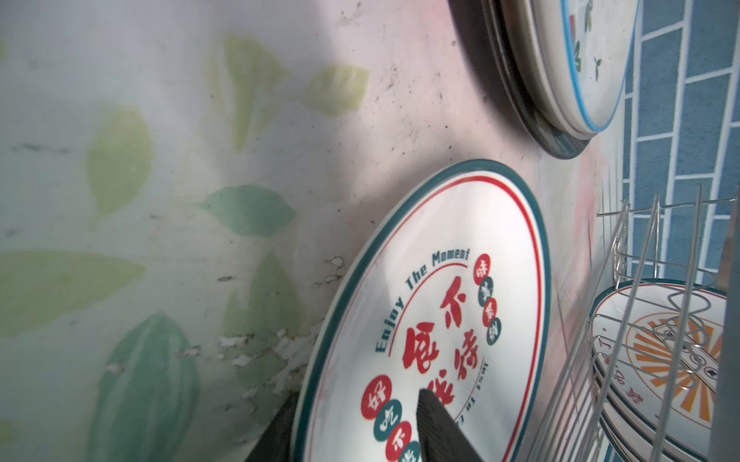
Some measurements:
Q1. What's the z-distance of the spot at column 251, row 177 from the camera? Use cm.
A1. 8.1cm from the camera.

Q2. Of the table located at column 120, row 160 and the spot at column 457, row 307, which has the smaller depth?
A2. The table located at column 120, row 160 is the nearer one.

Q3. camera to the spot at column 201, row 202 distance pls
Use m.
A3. 0.074m from the camera.

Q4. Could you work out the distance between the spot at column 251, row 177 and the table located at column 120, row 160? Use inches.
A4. Approximately 1.2in.

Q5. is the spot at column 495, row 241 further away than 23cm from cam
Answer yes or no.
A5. no

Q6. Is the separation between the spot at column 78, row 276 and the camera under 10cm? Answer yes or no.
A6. yes

